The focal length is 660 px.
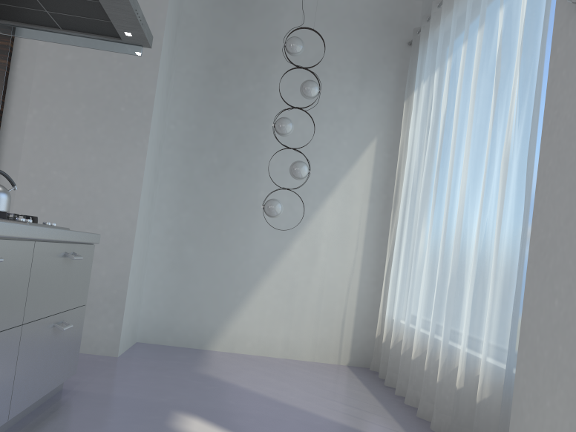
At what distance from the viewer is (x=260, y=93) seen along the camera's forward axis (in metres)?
6.11

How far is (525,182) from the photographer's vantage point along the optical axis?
315 centimetres

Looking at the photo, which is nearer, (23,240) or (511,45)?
(23,240)

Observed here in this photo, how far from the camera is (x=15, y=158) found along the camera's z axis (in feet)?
16.7

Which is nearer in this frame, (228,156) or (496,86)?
(496,86)

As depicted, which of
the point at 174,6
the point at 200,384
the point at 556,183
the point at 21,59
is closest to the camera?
the point at 556,183

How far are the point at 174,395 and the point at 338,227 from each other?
2573mm

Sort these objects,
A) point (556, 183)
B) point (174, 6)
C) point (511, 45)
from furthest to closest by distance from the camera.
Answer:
point (174, 6) > point (511, 45) > point (556, 183)

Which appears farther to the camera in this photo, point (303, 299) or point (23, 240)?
point (303, 299)

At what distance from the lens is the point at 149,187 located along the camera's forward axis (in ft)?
18.0

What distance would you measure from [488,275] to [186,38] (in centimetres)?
384

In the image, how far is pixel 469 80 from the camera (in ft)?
13.8

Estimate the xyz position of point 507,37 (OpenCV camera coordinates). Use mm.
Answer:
(1198, -975, 3558)

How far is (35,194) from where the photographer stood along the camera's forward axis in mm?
5091

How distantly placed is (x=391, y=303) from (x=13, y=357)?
3.34 meters

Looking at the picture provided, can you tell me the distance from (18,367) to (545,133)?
95.9 inches

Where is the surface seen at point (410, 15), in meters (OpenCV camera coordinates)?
(1.16, -1.90, 6.25)

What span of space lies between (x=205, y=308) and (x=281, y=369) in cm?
99

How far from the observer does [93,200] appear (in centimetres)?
512

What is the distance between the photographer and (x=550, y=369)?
2422 mm

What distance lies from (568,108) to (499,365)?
1.27 metres

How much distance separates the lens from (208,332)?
19.6ft

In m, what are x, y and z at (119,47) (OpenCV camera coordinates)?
(-0.98, -0.98, 3.89)
